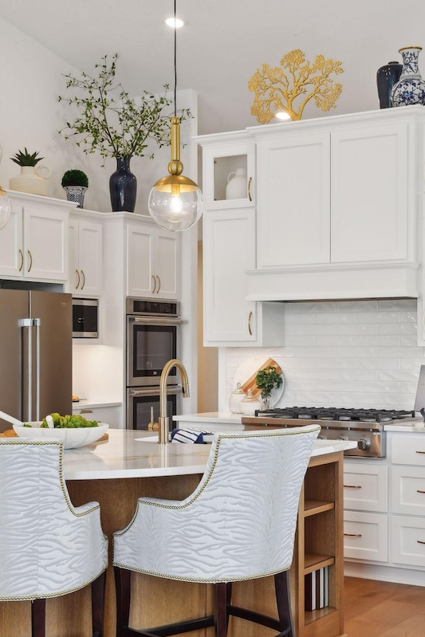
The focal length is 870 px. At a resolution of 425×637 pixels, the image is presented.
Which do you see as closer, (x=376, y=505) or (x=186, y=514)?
(x=186, y=514)

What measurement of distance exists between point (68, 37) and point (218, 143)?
182 cm

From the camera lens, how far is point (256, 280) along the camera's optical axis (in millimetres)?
5386

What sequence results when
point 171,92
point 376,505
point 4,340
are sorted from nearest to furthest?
1. point 376,505
2. point 4,340
3. point 171,92

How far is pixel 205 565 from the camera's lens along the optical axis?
2851 millimetres

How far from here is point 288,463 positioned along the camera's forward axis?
292 centimetres

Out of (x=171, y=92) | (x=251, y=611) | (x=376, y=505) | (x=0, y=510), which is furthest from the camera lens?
(x=171, y=92)

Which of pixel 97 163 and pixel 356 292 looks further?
pixel 97 163

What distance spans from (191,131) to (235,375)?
7.62 ft

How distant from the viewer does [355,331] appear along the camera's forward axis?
5.43m

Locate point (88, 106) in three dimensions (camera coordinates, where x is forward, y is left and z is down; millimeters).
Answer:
(6744, 948, -1627)

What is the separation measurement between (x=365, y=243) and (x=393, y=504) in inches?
58.0

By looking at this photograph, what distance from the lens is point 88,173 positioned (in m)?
7.20

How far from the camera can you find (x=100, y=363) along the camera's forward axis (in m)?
6.84

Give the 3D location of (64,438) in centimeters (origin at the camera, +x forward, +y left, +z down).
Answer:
(335, 57, 46)

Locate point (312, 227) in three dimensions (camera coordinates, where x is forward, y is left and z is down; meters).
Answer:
(5.18, -0.60, -0.54)

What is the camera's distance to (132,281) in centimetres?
685

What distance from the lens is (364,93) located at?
640 cm

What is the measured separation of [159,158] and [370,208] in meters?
2.86

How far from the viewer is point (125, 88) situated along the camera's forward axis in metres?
7.30

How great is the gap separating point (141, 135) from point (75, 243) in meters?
1.06

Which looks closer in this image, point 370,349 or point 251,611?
point 251,611

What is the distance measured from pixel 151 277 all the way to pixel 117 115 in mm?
1480
